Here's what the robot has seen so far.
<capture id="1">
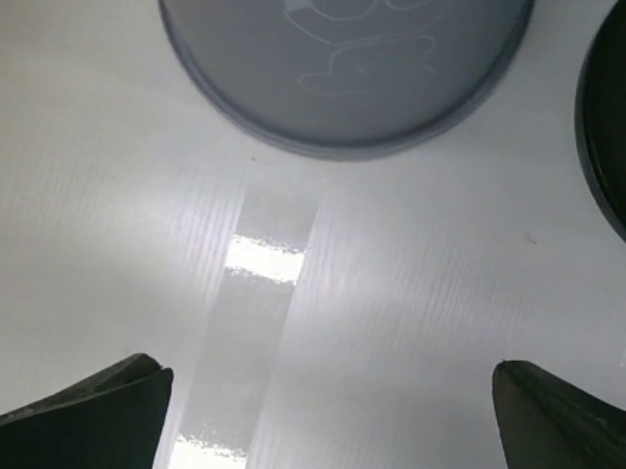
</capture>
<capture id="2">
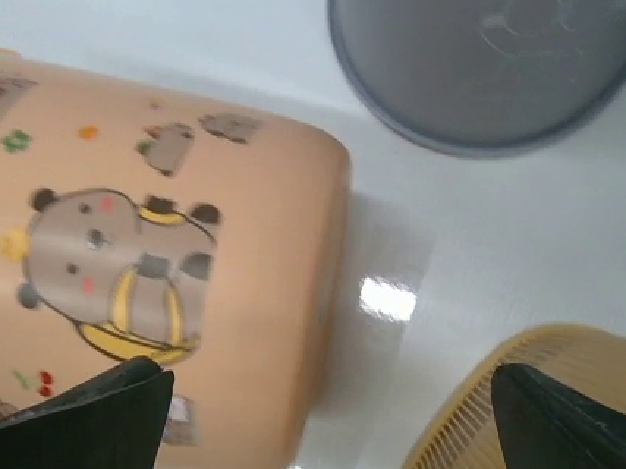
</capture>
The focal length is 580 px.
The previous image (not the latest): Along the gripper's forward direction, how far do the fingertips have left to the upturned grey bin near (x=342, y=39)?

15.8 cm

